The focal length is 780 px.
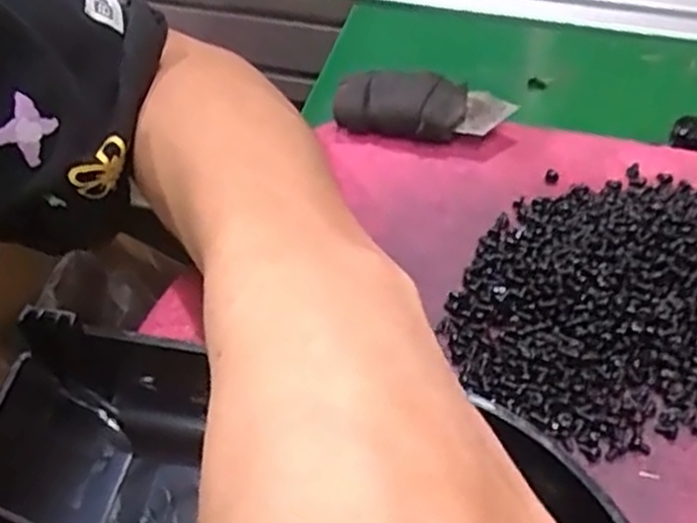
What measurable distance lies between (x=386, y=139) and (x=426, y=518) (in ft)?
0.721

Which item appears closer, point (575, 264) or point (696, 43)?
point (575, 264)

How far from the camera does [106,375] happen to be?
0.238m

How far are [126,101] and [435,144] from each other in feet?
0.412

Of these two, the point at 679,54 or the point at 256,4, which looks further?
the point at 256,4

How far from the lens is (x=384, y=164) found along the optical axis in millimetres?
329

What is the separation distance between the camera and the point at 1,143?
0.285 metres

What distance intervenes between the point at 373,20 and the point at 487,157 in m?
0.132

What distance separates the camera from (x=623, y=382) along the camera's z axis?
0.842ft

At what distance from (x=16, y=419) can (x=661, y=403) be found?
0.202 meters

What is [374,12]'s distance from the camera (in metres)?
0.414

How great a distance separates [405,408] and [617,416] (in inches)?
4.88

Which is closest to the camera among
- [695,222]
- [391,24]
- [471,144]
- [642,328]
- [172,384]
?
[172,384]

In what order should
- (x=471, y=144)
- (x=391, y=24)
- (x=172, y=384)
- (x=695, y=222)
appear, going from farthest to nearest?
(x=391, y=24)
(x=471, y=144)
(x=695, y=222)
(x=172, y=384)

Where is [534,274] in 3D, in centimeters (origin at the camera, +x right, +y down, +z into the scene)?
(6.5, 0.4, 27.4)

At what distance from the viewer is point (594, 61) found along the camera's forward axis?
0.375m

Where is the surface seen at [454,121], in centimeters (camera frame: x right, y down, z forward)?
(4.3, -5.7, 32.0)

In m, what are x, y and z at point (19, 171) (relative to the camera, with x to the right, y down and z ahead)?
(-0.125, -0.034, 0.292)

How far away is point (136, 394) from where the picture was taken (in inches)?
9.43

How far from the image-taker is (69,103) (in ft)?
0.940

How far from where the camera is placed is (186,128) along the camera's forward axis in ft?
0.881

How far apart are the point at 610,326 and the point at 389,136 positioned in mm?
123
